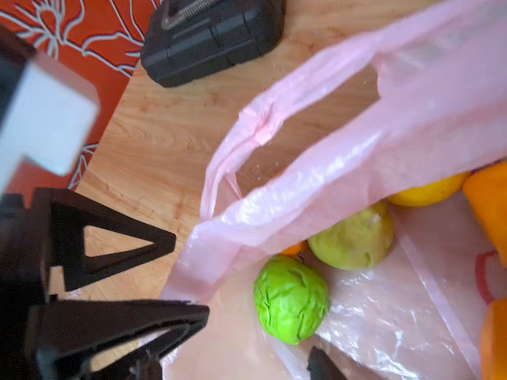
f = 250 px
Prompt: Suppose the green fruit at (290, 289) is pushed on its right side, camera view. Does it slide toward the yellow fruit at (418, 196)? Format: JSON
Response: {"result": "no"}

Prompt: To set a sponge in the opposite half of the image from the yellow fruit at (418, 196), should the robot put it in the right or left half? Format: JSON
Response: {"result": "left"}

